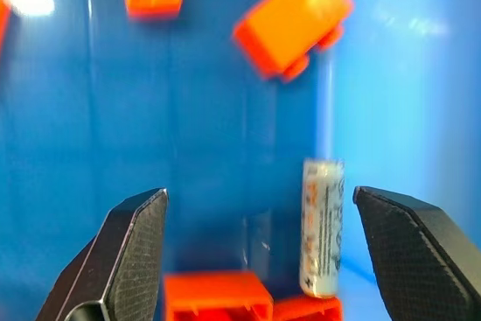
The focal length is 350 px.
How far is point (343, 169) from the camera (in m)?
0.120
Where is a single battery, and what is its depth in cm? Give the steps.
Position in the image: (322, 226)
Opposite edges: (318, 297), (324, 160)
Apparent span = sqrt((324 - 318)**2 + (297 - 160)**2) = 137 px
Actual span ~ 4.9 cm
Distance from the camera = focal length * actual span / apparent span = 350 * 4.9 / 137 = 12.5 cm
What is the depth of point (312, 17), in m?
0.111
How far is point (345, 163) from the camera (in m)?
0.136
